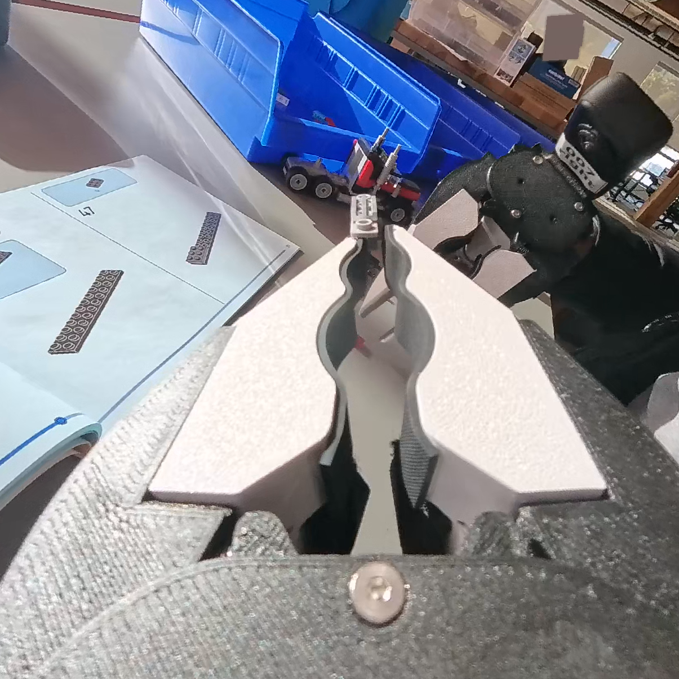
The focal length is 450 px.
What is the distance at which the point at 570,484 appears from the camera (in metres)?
0.065

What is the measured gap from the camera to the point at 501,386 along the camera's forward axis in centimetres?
8.0

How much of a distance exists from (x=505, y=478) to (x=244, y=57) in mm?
396

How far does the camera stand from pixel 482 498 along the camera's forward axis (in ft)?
0.220

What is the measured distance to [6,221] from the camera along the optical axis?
0.726 ft

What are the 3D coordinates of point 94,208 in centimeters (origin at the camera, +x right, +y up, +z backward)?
(-13.2, 7.4, -25.4)

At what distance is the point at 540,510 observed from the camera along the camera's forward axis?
6.4 cm

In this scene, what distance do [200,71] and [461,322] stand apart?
0.436 m

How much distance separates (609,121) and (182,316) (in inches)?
8.80

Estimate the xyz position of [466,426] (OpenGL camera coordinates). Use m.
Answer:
(0.021, -0.014, -0.074)

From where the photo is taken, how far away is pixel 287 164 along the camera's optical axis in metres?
0.387

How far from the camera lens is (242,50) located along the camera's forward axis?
35.4 centimetres

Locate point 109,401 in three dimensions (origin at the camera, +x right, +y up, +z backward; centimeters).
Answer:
(-8.2, -2.1, -17.8)

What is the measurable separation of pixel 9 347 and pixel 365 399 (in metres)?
0.152

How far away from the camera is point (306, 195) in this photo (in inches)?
15.31

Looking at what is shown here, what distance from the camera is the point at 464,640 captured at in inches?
1.96
